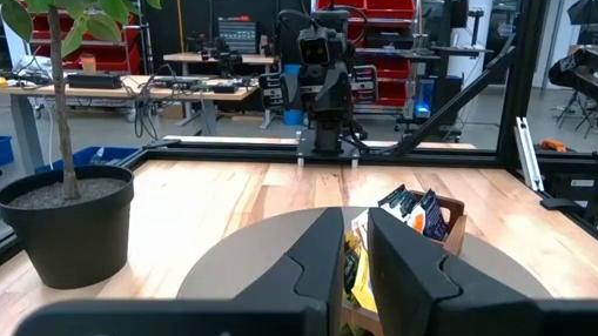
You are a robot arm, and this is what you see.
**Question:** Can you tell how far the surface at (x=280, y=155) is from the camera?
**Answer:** 77.8 centimeters

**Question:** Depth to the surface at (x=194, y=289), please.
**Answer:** 39.6 centimeters

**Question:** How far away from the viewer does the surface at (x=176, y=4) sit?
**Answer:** 432.7 centimeters

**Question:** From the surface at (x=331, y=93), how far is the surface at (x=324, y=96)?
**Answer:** 1.2 centimeters

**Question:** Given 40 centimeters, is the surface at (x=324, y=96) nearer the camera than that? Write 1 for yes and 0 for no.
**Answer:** 0

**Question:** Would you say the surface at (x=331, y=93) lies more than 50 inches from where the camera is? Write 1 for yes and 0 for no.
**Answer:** 0

